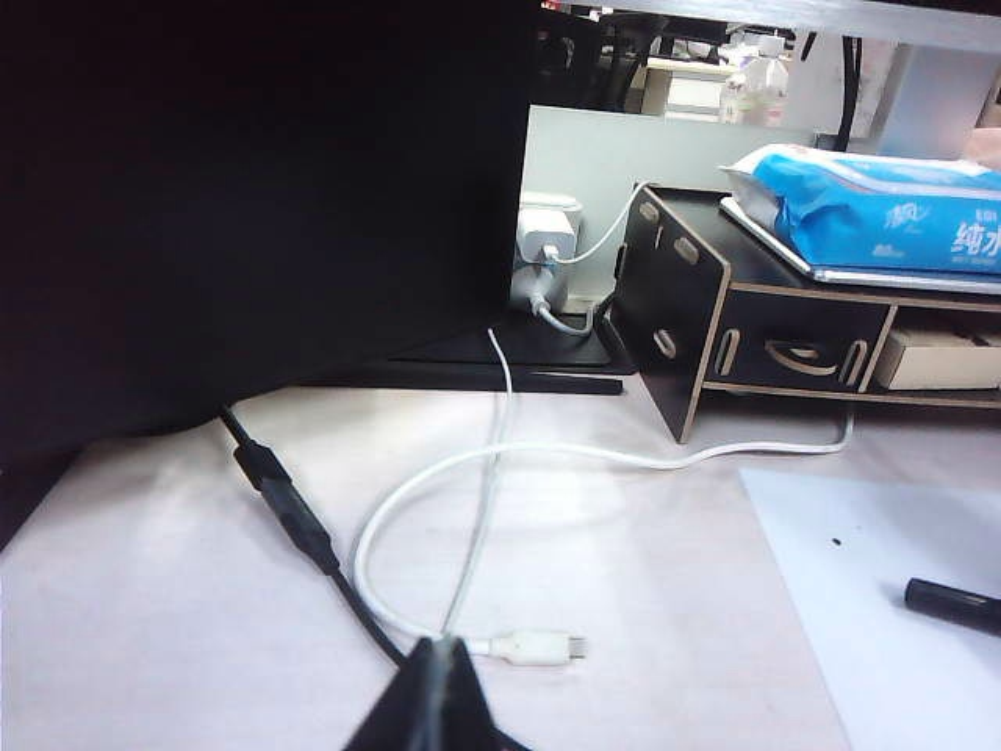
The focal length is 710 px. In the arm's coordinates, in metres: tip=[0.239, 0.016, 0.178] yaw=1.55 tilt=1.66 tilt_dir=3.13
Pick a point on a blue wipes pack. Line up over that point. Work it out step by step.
Blue wipes pack: at (850, 210)
Spot straight below the gripper: below the image
Error right in the image: about 0.191 m
Error up in the image: about 0.332 m
Image right, in the arm's axes = (cos(yaw), sin(yaw)) = (cos(1.55), sin(1.55)) = (0.021, 1.000)
Image up, in the arm's axes = (-sin(yaw), cos(yaw)) = (-1.000, 0.021)
Move = error right * image right + error up * image up = 0.191 * (0.021, 1.000) + 0.332 * (-1.000, 0.021) = (-0.328, 0.198) m
Target = tip + move = (0.239, 0.016) + (-0.328, 0.198) = (-0.089, 0.214) m
Length of the move = sqrt((-0.328)^2 + 0.198^2) = 0.383 m
Lined up before the move (within 0.02 m)? 0.383 >= 0.02, so no
